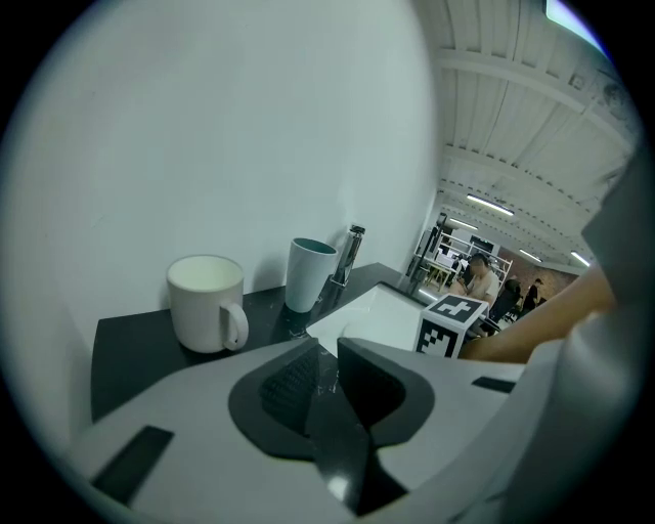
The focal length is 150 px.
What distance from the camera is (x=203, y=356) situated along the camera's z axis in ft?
0.59

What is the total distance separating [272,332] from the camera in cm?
27.8

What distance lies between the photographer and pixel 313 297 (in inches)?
13.54
